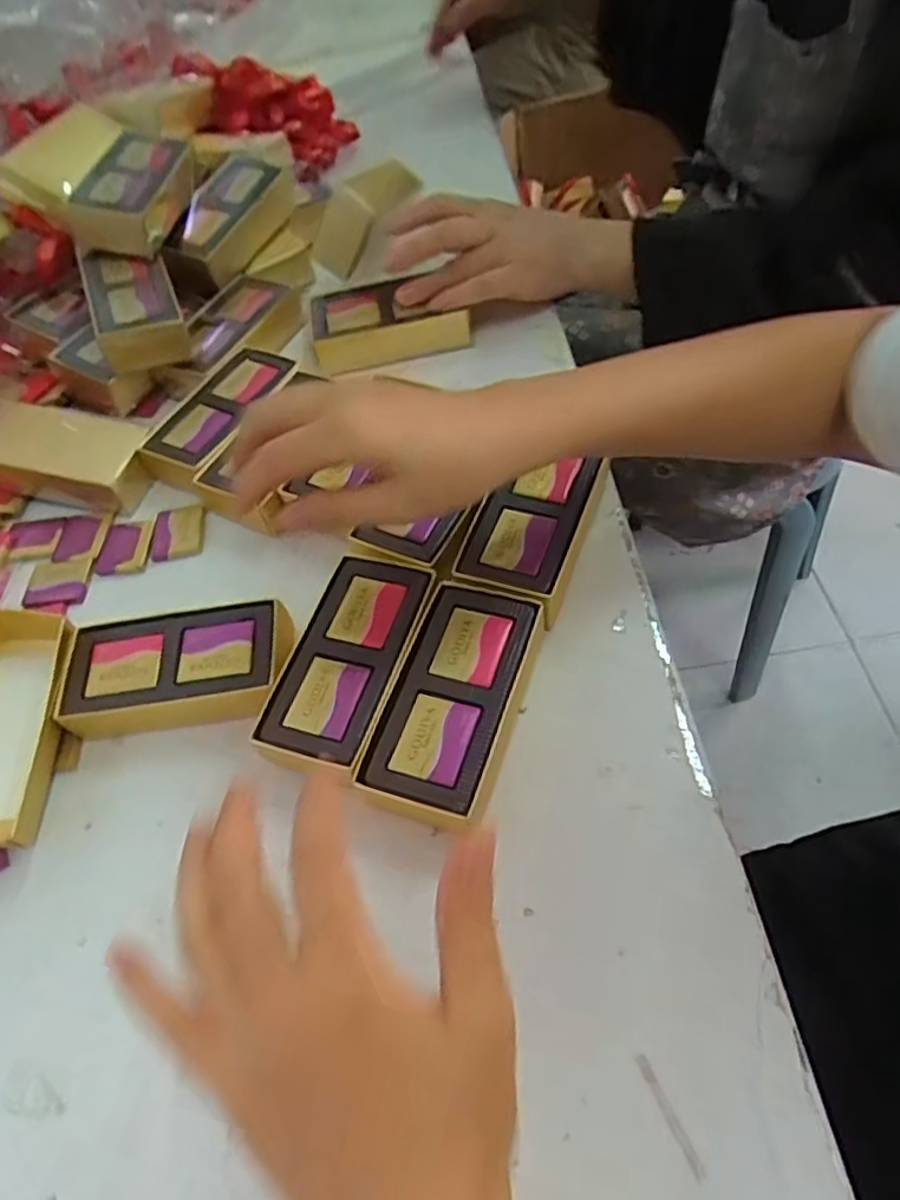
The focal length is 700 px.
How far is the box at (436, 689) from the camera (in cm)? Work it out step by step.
Endpoints: (491, 591), (415, 816)
Actual span ~ 11.4 cm
Apparent span = sqrt((491 - 415)**2 + (816 - 591)**2) = 237 px
Depth = focal length * actual span / apparent span = 700 * 11.4 / 237 = 33.7 cm
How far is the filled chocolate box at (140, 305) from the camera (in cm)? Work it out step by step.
Endpoints: (117, 256), (145, 371)
Actual span ~ 8.6 cm
Apparent span = sqrt((145 - 117)**2 + (371 - 256)**2) = 118 px
Depth = focal length * actual span / apparent span = 700 * 8.6 / 118 = 51.0 cm
